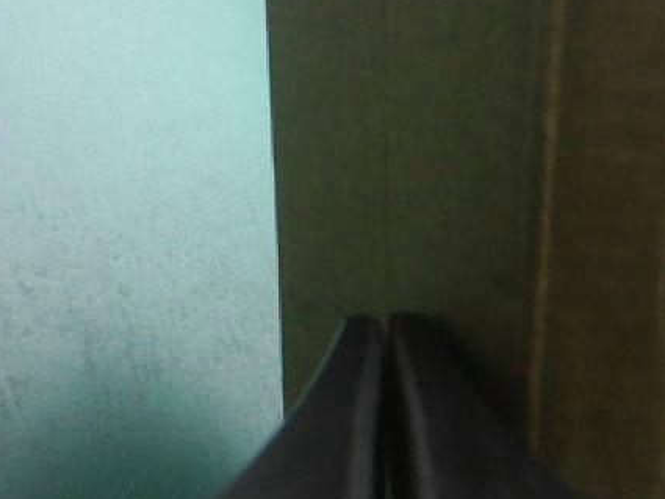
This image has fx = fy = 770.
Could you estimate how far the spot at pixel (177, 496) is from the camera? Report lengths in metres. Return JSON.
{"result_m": 0.455}
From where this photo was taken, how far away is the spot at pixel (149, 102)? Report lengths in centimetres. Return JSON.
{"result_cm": 60.6}
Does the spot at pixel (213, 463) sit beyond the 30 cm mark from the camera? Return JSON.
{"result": true}
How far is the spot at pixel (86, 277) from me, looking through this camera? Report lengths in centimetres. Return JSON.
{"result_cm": 49.7}
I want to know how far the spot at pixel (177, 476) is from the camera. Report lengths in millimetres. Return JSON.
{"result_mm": 461}
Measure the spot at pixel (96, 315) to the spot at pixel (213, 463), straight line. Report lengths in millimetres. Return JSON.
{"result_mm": 113}
